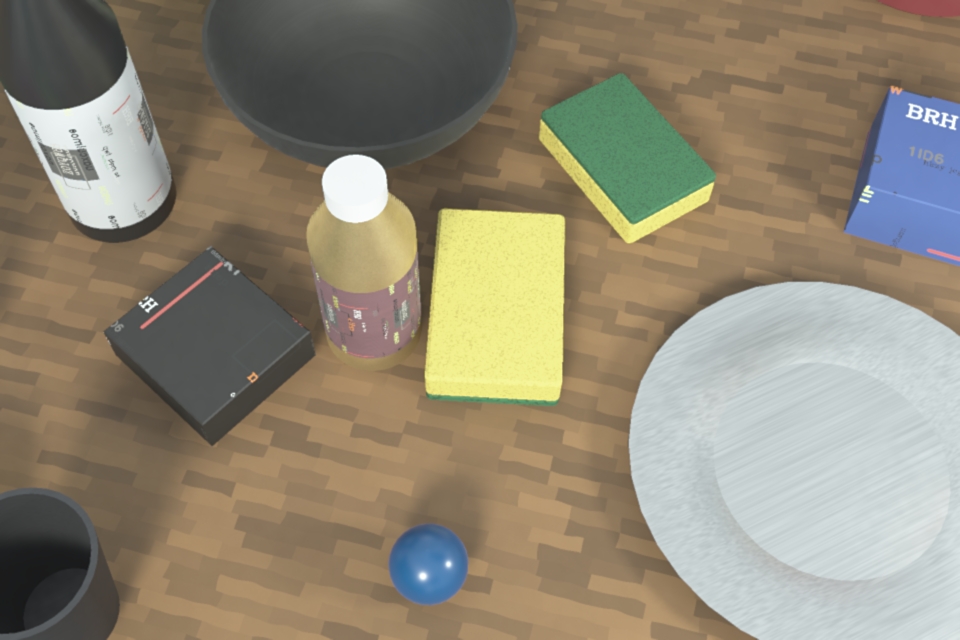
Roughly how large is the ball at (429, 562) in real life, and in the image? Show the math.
Physical size ≈ 3.8 cm
Opposite edges: (400, 592), (456, 536)
Size in pixels = √((456 - 400)² + (592 - 536)²) = 79 px
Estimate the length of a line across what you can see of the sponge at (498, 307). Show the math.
Physical size ≈ 7.3 cm
Opposite edges: (431, 304), (562, 310)
Size in pixels = √((562 - 431)² + (310 - 304)²) = 131 px
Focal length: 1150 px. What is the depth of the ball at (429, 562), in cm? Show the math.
Distance = focal length × physical size / size in pixels = 1150 × 3.8 / 79 = 55.3 cm
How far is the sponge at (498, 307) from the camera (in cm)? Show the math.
Distance = focal length × physical size / size in pixels = 1150 × 7.3 / 131 = 64.1 cm
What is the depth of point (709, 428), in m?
0.628
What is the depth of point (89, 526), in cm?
51.8
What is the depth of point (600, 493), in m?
0.614
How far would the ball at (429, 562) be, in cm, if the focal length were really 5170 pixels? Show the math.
Distance = focal length × physical size / size in pixels = 5170 × 3.8 / 79 = 248.7 cm
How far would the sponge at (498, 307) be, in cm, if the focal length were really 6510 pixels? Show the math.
Distance = focal length × physical size / size in pixels = 6510 × 7.3 / 131 = 362.8 cm
